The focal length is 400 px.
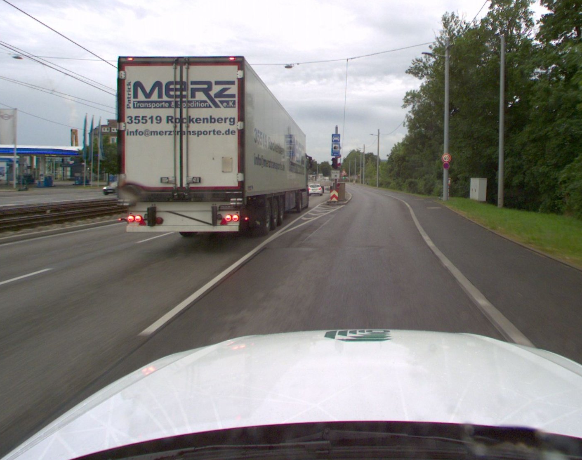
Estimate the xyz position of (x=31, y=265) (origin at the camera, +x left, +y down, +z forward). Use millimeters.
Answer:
(4774, 578, 8559)

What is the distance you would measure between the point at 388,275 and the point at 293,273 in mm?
1570

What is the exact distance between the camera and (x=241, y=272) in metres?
7.13

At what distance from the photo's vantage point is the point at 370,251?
858 centimetres

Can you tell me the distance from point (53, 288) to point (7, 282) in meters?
1.06

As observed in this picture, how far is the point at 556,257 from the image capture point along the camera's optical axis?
6731 millimetres

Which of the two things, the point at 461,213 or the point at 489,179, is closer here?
the point at 461,213

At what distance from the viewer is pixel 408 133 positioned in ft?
177

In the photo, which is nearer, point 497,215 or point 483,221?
point 483,221

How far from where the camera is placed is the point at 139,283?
665cm

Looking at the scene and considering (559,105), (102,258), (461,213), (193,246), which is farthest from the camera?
(559,105)

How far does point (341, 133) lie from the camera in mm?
26330

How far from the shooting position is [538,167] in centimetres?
2243

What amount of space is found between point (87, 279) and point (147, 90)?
11.2 ft

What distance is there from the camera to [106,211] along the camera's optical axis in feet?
68.5

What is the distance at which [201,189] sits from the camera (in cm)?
788

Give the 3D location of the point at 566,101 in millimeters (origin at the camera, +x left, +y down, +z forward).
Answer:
(-15565, -7018, 19786)

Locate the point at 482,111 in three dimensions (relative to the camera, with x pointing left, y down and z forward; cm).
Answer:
(-1419, -857, 2694)

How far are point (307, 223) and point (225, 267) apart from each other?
292 inches

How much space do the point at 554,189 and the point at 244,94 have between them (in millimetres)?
22507

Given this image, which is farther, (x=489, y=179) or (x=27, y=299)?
(x=489, y=179)

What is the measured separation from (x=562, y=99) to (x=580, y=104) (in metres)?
12.6

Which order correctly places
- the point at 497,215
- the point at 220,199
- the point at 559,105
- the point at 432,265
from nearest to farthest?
the point at 432,265
the point at 220,199
the point at 497,215
the point at 559,105
